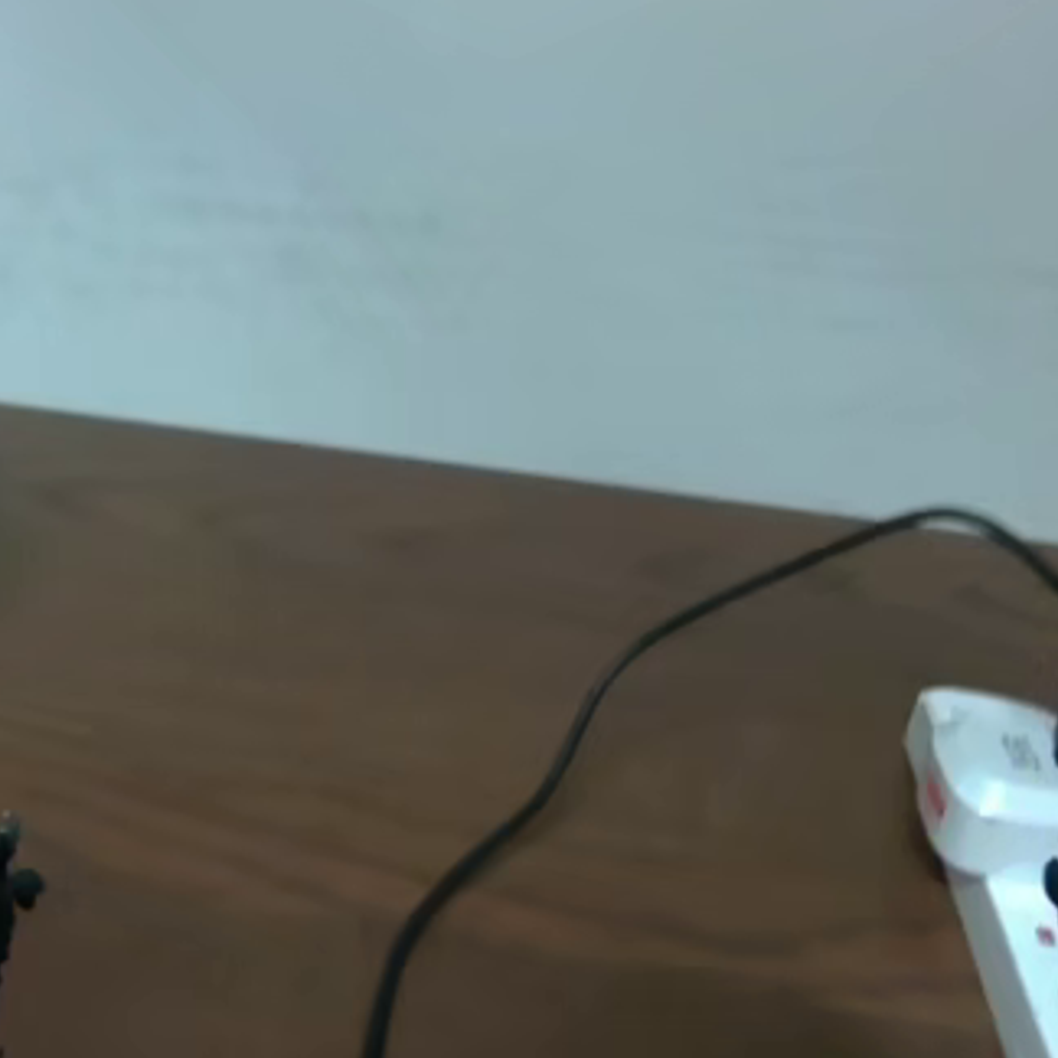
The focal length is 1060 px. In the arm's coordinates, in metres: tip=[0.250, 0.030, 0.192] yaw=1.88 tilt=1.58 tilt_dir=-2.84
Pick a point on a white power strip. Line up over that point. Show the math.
White power strip: at (1000, 791)
Spot straight below the gripper: below the image
Error right in the image ≈ 0.166 m
Error up in the image ≈ 0.190 m
Image right, in the arm's axes = (cos(yaw), sin(yaw)) = (cos(1.88), sin(1.88)) = (-0.304, 0.953)
Image up, in the arm's axes = (-sin(yaw), cos(yaw)) = (-0.953, -0.304)
Move = error right × image right + error up × image up = 0.166 × (-0.304, 0.953) + 0.190 × (-0.953, -0.304) = (-0.232, 0.100) m
Goal = tip + move = (0.250, 0.030) + (-0.232, 0.100) = (0.018, 0.130) m
Distance to move = √((-0.232)² + 0.100²) = 0.253 m
Lined up already (within 0.02 m)? 0.253 ≥ 0.02, so no
